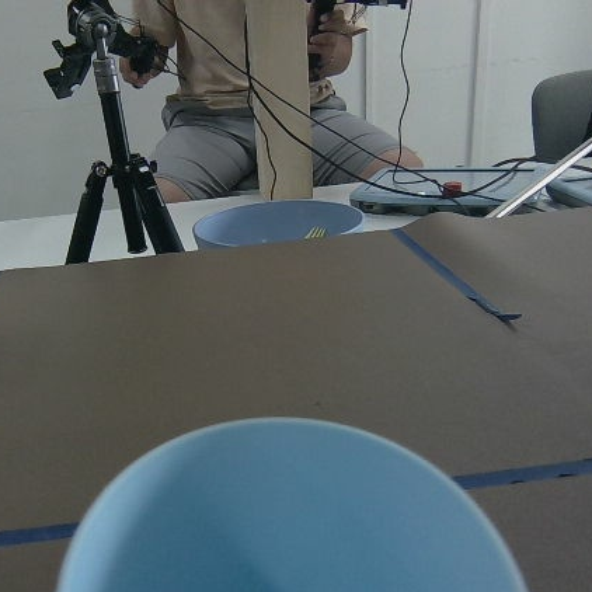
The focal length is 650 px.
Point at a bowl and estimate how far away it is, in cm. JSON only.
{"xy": [271, 220], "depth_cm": 83.0}
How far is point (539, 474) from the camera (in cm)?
29.7
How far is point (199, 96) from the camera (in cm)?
159.5
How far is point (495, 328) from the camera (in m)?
0.436
